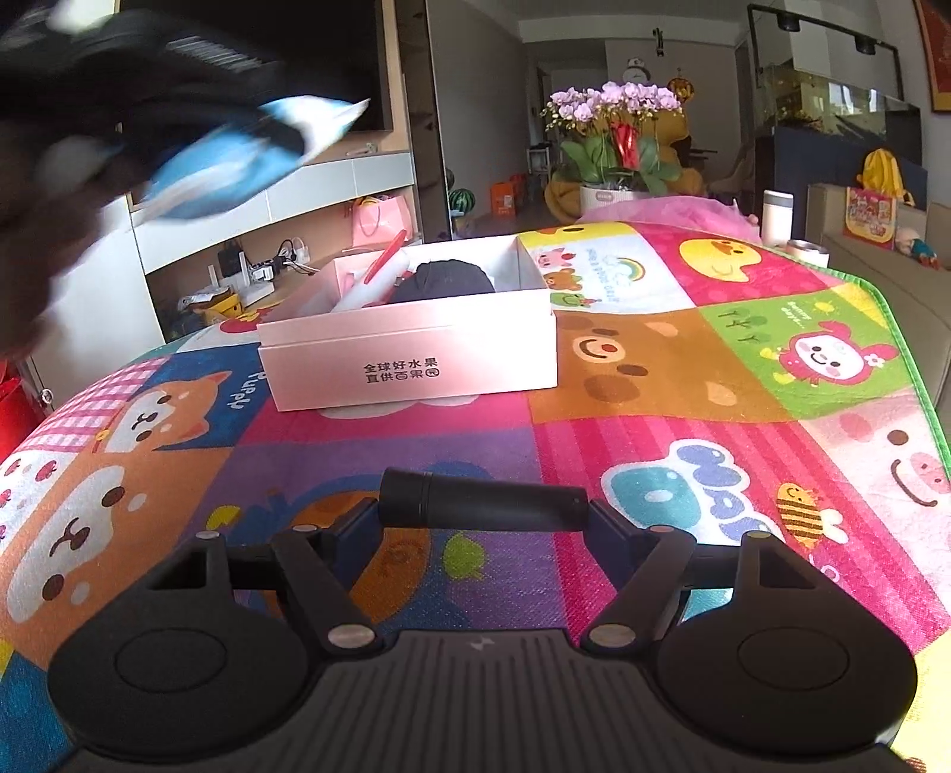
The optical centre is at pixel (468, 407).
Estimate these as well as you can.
How many centimetres is the black cylinder from the camera along each axis? The axes are x right, y down, z forward; give signed x, y, z.
=> (-1.9, 2.8, 12.1)
